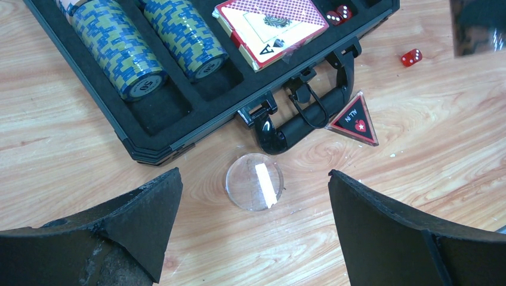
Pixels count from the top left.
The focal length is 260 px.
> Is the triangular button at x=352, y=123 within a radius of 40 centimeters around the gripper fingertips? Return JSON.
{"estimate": true}
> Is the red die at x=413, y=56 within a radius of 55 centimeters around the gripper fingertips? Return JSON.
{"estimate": true}
